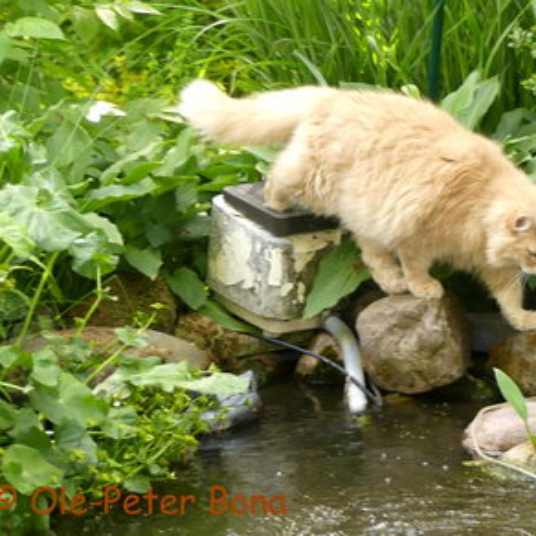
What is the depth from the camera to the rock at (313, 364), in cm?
573.4
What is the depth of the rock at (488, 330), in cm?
573.0
